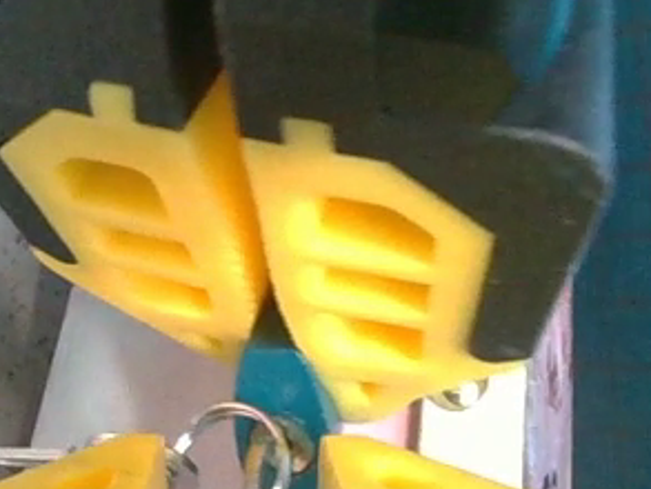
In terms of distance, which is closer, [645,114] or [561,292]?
[561,292]

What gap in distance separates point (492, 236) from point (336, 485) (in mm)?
29

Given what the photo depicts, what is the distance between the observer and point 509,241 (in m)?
0.067

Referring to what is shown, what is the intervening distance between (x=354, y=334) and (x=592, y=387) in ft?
1.544

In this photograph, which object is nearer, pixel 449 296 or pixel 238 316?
pixel 449 296

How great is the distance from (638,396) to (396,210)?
1.626ft

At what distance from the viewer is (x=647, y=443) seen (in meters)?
0.525

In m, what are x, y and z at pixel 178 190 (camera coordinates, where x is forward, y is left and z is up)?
(0.073, 0.012, 0.005)

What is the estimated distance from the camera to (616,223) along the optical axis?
51.6 centimetres

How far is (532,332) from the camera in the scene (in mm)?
80

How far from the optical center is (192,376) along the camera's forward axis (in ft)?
0.521

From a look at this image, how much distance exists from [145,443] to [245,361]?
0.018 metres

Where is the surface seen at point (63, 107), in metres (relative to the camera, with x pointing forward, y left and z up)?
(0.065, 0.020, 0.011)

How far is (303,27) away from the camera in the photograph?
5.2cm

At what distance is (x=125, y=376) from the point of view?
0.169 metres

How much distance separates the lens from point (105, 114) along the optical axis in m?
0.065

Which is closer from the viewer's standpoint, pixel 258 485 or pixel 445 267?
pixel 445 267
